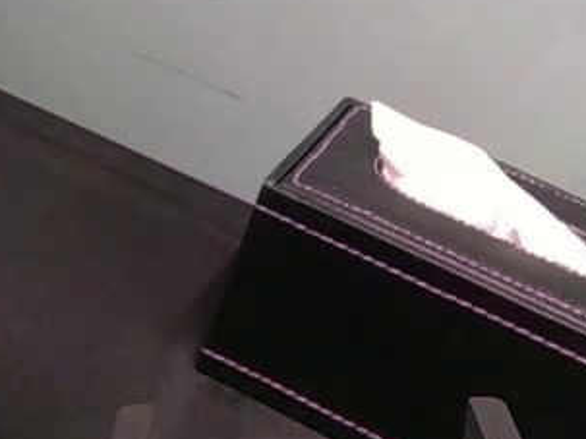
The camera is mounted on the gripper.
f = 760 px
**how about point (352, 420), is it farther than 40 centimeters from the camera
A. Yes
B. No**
B

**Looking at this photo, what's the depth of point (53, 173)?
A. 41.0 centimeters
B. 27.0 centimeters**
A

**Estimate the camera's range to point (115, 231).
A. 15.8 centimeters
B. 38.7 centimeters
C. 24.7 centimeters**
B

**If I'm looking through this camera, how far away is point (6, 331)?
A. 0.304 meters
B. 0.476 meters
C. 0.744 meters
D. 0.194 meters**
A

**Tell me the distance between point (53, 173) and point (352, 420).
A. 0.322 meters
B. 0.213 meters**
B

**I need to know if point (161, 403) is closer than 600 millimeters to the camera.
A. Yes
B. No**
A

